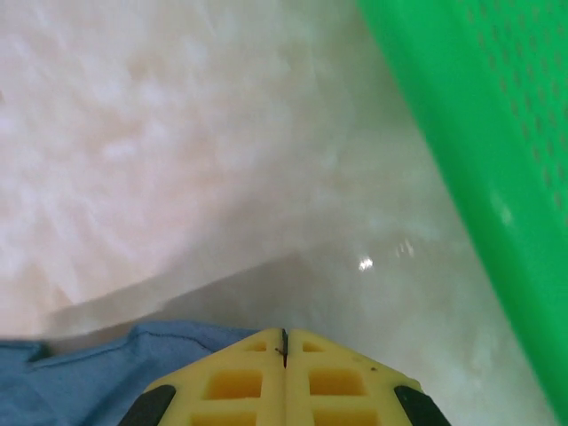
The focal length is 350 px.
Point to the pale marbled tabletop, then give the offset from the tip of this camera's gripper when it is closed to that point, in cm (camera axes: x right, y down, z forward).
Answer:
[177,133], offset (-5.4, -7.7, 8.0)

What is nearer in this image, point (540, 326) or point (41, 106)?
point (540, 326)

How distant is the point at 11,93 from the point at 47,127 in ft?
0.087

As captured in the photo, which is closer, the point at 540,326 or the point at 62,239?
the point at 540,326

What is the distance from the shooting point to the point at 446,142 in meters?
0.160

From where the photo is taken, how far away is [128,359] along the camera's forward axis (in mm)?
167

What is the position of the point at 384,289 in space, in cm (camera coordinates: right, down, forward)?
(4.8, 3.5, 16.7)

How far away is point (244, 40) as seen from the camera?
0.563ft

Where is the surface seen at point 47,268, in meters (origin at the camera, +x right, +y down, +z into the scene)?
(-0.122, 0.027, 0.177)

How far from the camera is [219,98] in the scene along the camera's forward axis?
0.172 m

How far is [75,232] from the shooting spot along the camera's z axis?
0.579ft

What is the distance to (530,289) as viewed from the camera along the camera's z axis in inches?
6.05

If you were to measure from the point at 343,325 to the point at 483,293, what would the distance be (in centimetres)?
6.8

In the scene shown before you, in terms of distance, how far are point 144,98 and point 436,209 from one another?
0.504 feet

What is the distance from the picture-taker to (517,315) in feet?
0.520

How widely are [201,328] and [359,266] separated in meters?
0.081

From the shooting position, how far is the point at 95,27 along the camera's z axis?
0.176m
